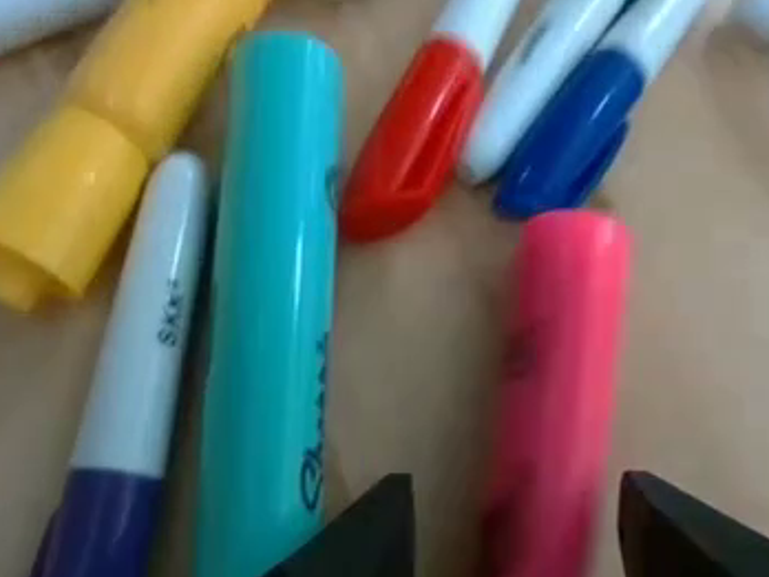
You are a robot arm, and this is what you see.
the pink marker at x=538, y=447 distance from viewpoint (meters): 0.103
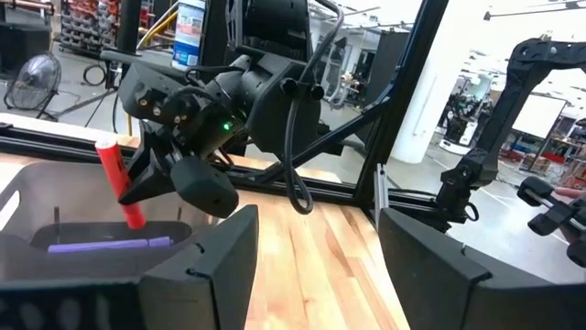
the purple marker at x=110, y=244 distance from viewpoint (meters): 0.302
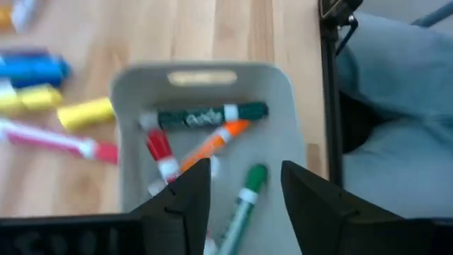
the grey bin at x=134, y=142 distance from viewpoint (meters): 0.211
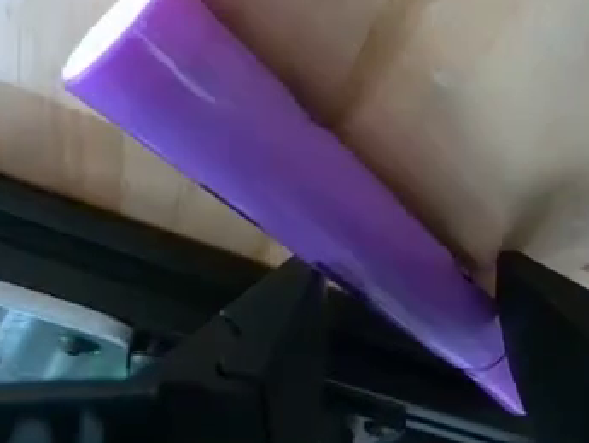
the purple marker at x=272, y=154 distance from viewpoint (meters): 0.075
